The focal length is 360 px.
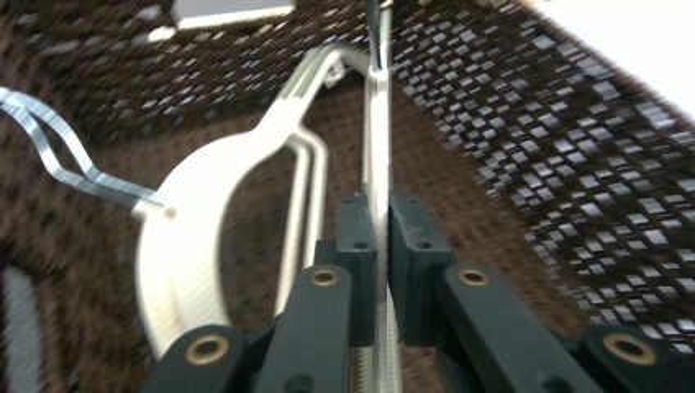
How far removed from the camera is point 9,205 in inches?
4.66

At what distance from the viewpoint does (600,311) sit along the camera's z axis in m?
0.220

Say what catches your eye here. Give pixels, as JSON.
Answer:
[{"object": "white hanger", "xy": [379, 164]}]

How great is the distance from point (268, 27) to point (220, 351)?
0.823 feet

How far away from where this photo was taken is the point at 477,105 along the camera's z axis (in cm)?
25.4

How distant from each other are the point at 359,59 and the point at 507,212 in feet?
0.566

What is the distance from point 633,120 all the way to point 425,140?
14.2cm

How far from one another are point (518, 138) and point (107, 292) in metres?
0.254

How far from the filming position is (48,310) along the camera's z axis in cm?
12.2

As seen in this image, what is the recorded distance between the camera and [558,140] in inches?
8.13

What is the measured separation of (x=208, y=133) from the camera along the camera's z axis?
10.52 inches

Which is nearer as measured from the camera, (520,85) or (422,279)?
(422,279)

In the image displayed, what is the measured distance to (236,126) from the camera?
27.5 cm

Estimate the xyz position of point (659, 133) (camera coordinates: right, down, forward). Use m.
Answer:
(0.142, -0.029, 0.160)

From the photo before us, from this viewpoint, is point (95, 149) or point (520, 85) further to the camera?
point (95, 149)

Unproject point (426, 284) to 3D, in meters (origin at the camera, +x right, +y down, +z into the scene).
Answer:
(0.018, 0.019, 0.079)

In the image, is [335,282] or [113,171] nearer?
[335,282]

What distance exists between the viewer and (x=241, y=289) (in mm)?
207
